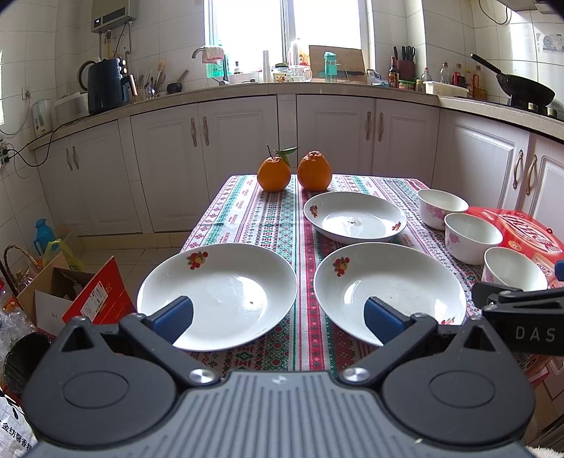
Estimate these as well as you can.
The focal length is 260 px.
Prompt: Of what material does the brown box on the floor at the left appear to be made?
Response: Cardboard

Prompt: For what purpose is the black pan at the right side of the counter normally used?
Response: Frying or cooking food

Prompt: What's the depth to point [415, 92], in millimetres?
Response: ~994 millimetres

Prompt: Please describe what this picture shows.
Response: The picture shows a kitchen in which white plates, white cups and two orange fruits are set out on a patterned tablecloth, with cabinets and a cluttered counter behind them and black gripper parts in the foreground.

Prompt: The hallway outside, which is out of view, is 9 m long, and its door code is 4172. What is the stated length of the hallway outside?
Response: The hallway outside is stated to be 9 m long.

